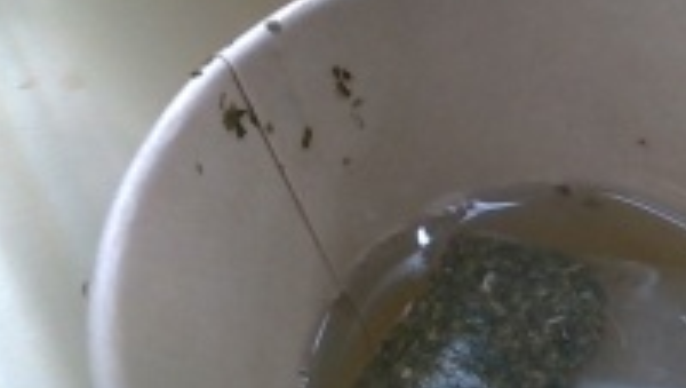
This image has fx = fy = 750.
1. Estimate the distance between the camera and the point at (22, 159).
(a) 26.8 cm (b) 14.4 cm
a
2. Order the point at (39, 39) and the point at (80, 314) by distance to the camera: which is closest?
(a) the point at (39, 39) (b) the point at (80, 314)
b
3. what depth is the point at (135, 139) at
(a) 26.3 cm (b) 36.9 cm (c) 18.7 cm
a
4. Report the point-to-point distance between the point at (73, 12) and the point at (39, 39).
1.9 cm
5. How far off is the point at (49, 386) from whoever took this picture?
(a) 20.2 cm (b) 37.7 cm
a
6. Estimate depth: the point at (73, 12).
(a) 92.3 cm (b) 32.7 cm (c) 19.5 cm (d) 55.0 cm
b
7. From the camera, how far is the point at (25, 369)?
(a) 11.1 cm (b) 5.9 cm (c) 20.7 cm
c
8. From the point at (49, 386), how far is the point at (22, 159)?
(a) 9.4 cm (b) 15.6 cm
a
